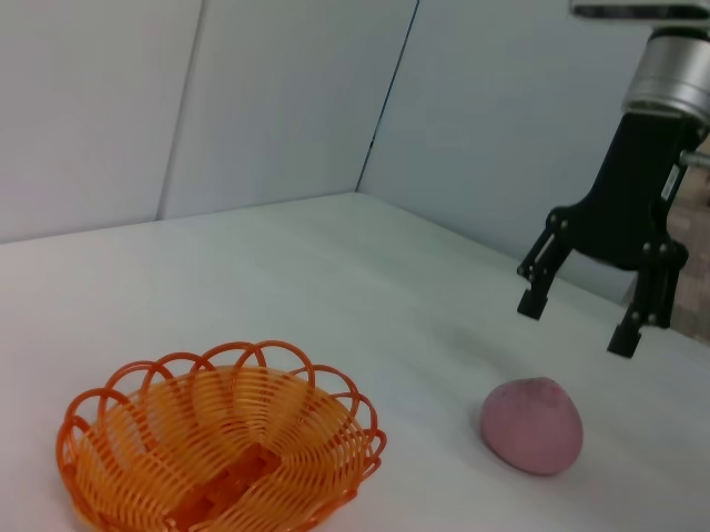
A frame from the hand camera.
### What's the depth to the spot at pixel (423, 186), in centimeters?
91.0

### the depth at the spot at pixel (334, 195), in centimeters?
87.6

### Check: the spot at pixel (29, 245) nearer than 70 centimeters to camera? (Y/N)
Y

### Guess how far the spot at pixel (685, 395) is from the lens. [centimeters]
61.9

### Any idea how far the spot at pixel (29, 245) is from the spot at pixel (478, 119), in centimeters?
56.6

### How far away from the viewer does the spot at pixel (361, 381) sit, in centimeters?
46.0

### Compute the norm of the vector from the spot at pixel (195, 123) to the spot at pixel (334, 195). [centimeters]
30.8

